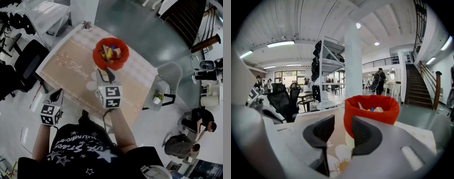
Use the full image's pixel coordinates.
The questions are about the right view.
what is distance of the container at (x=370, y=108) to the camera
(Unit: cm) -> I'd estimate 23.0 centimeters.
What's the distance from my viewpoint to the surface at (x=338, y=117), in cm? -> The depth is 36.2 centimeters.
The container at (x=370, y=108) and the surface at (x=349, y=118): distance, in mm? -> ~154 millimeters
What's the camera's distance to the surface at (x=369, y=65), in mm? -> 5316 millimeters, roughly.
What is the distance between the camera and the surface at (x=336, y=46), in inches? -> Close to 38.0 inches.
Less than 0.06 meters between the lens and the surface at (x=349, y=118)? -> nope
